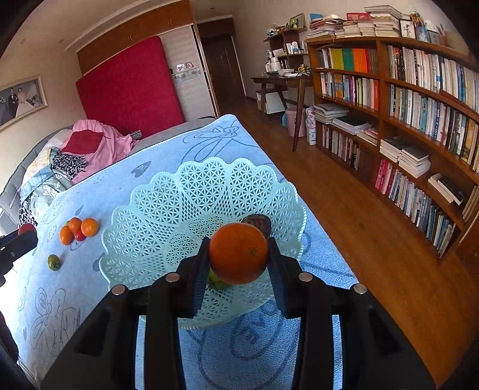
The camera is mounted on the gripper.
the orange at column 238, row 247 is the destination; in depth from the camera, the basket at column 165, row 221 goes closer
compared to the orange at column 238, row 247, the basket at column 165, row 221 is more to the left in this shot.
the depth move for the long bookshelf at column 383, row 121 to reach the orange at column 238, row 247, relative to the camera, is closer
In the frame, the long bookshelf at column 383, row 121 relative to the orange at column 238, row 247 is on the right.
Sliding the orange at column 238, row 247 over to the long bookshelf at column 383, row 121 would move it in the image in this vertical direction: up.
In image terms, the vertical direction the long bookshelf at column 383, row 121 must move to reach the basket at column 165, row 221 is down.
